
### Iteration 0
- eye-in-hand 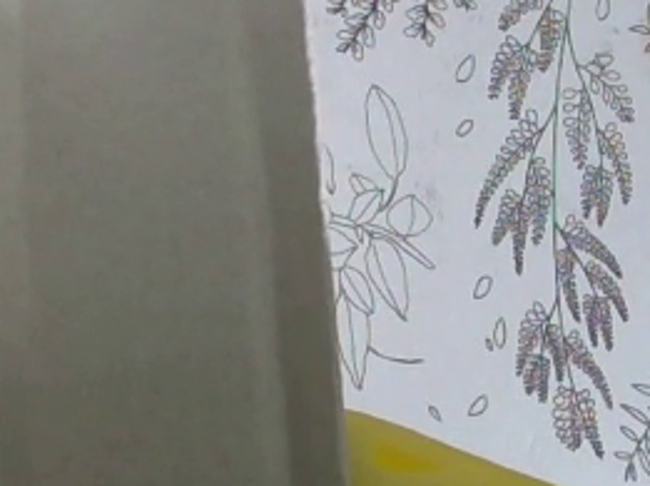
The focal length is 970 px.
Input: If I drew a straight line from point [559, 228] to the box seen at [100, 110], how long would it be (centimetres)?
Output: 17.6
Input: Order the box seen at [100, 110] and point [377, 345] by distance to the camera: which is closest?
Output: box seen at [100, 110]
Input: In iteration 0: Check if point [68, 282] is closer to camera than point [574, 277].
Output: Yes
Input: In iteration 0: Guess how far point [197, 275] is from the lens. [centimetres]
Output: 6.5

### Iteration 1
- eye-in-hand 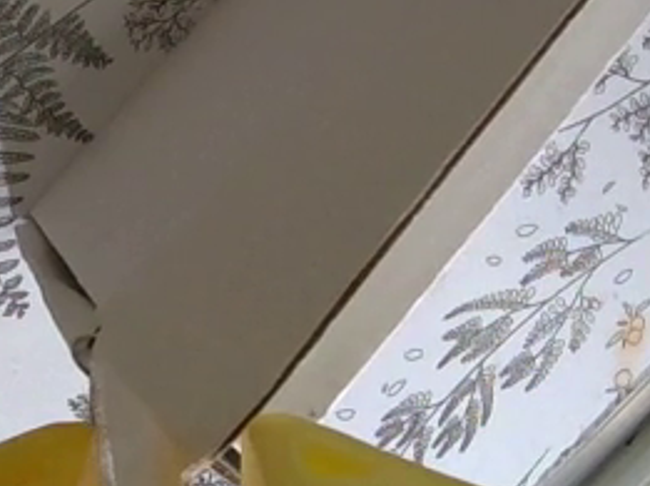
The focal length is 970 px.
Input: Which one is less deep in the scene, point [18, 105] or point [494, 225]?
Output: point [18, 105]
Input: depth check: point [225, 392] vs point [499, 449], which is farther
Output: point [499, 449]
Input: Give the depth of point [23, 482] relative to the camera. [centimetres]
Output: 7.9

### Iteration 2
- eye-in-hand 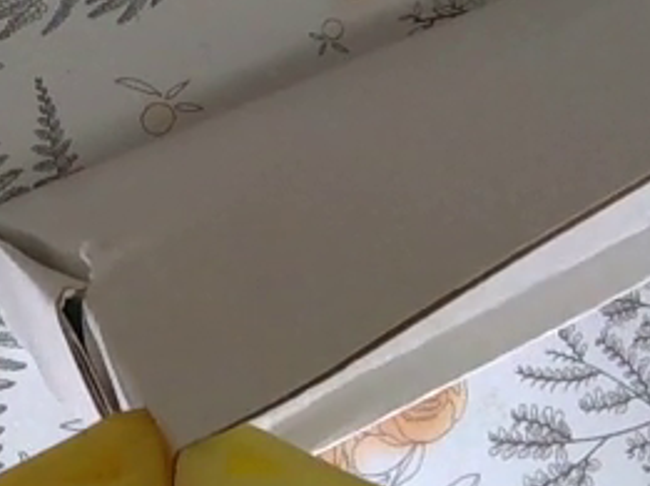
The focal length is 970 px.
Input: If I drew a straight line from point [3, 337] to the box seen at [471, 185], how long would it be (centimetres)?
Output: 13.5
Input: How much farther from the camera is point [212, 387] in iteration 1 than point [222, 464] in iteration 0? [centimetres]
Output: 4.2

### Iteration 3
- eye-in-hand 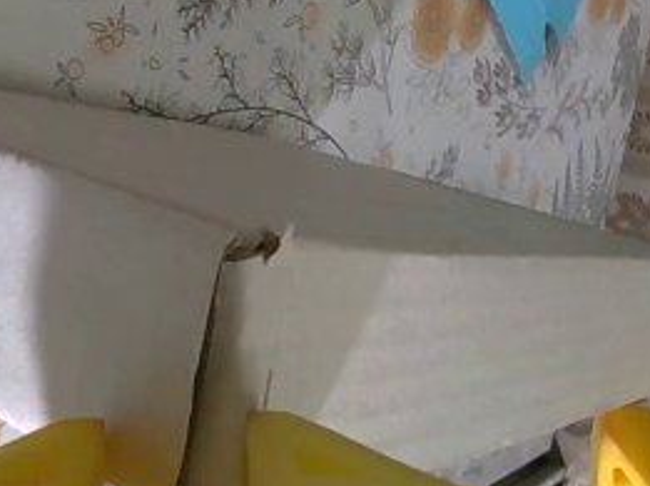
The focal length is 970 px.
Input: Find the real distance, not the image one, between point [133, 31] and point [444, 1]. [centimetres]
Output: 19.2
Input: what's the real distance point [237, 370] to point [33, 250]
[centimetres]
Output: 2.7
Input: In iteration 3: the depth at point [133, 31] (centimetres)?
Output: 25.2
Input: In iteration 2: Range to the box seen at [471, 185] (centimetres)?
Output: 12.6
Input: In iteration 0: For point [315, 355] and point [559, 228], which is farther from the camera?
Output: point [559, 228]
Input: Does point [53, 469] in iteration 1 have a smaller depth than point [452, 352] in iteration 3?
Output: Yes
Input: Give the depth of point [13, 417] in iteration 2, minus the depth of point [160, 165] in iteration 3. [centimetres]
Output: 9.3
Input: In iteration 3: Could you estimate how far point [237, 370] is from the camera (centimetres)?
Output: 9.4
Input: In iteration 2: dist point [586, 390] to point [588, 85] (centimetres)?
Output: 16.3
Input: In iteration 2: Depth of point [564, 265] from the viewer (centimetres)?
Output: 12.0
